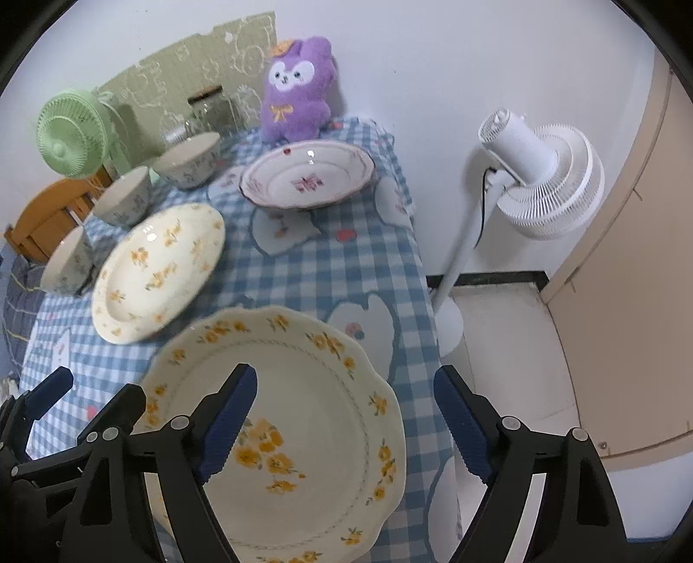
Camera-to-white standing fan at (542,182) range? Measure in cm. 38.6 centimeters.
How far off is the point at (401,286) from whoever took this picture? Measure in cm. 25.2 centimeters.
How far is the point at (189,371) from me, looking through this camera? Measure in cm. 19.4 centimeters.
